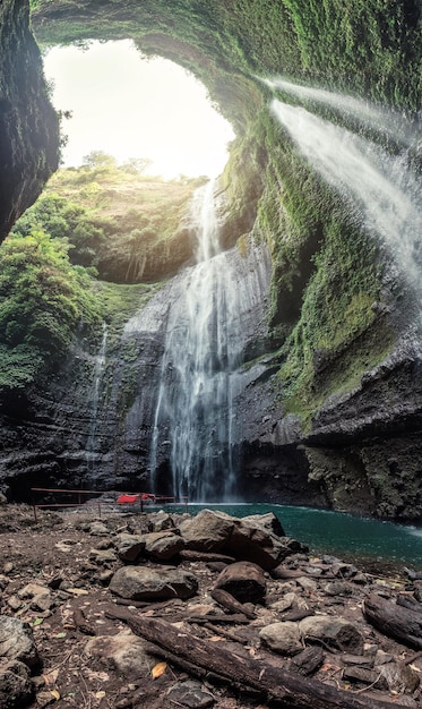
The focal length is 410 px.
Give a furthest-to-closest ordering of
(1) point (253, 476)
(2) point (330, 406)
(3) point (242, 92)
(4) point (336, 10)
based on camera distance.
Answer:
(3) point (242, 92) > (1) point (253, 476) > (2) point (330, 406) > (4) point (336, 10)

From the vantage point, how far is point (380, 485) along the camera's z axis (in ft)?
41.6

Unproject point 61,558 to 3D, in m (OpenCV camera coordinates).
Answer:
(-1.86, 2.55, 5.10)

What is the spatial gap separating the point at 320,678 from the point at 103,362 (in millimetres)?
18826

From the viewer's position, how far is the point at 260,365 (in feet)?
63.7

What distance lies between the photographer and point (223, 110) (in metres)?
25.1

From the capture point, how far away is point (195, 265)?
25875 millimetres

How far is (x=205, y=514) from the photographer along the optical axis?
5.58 metres

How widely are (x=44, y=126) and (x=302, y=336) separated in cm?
1204

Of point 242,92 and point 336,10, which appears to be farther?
point 242,92

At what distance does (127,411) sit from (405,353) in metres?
12.7

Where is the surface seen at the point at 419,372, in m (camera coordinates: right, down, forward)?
(5.67, 0.48, 11.15)

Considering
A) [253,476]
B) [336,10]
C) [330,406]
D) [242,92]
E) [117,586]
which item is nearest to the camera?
[117,586]

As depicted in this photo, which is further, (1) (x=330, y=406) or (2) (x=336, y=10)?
(1) (x=330, y=406)

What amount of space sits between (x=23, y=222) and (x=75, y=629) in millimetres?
25176

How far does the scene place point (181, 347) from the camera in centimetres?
2147

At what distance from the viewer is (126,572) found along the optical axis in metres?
4.26

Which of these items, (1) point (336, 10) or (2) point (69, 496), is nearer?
(1) point (336, 10)

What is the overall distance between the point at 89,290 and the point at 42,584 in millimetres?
21863

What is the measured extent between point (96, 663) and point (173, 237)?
25.9 m

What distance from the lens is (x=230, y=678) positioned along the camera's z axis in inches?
103

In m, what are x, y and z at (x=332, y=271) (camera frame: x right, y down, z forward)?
(4.69, -3.22, 15.86)

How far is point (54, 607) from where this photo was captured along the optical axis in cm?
371
